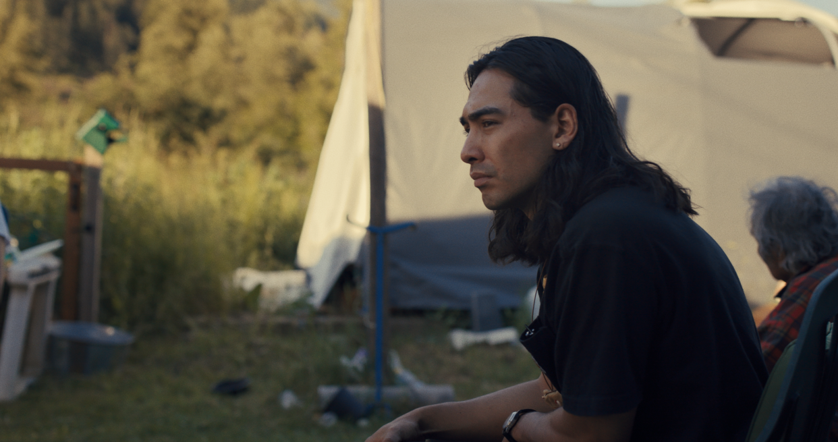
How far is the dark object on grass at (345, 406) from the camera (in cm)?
359.2
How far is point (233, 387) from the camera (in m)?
4.227
